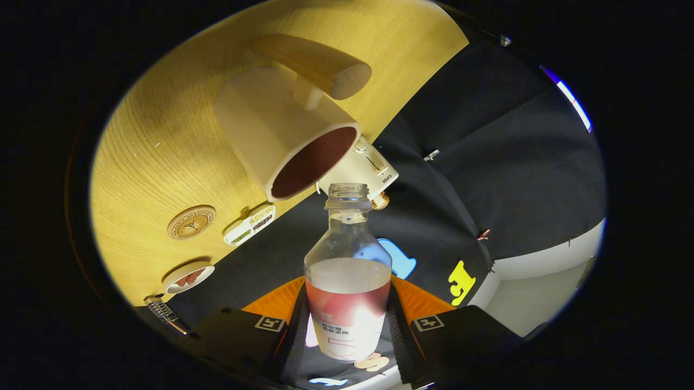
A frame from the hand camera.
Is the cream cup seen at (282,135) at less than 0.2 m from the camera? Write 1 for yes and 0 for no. 1
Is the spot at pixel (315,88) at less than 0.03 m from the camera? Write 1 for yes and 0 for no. 0
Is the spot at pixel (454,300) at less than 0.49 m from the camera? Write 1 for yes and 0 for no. 0
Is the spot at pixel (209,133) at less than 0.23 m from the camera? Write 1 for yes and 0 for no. 1
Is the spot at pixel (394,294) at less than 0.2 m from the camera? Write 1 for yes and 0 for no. 1
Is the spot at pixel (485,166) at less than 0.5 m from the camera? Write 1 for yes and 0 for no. 0
